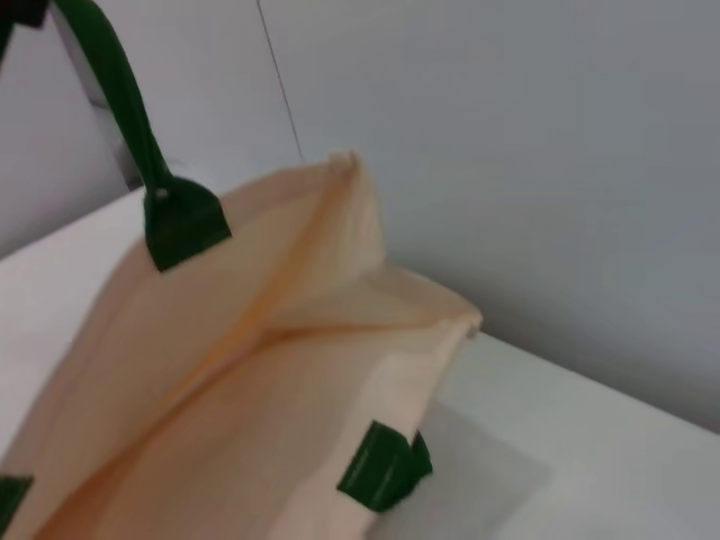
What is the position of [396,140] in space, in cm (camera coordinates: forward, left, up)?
(51.3, -2.2, 9.9)

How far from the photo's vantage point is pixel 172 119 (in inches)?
29.40

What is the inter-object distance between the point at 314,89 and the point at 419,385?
0.934ft

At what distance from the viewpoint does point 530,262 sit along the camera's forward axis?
0.48 m

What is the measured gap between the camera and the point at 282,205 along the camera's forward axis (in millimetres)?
357

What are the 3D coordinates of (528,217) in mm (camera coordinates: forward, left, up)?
(461, -108, 37)

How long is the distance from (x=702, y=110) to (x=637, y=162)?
0.157 feet

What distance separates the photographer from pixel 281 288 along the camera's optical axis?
1.389 feet

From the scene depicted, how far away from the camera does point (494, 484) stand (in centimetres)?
39.8

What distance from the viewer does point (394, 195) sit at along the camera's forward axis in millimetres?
553

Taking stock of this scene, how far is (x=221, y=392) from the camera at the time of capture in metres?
0.47

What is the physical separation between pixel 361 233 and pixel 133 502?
0.22m

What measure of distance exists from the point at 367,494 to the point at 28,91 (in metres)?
0.65

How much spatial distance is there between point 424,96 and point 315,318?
169 millimetres

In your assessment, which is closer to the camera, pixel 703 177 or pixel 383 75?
pixel 703 177

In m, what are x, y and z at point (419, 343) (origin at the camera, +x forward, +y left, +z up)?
(0.392, -0.030, -0.041)

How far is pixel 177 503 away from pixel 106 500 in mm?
46

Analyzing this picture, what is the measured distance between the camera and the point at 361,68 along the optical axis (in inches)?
19.59

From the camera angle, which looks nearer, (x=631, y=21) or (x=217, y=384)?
(x=631, y=21)

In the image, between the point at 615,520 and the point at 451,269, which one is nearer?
the point at 615,520

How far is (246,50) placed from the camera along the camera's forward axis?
0.59m
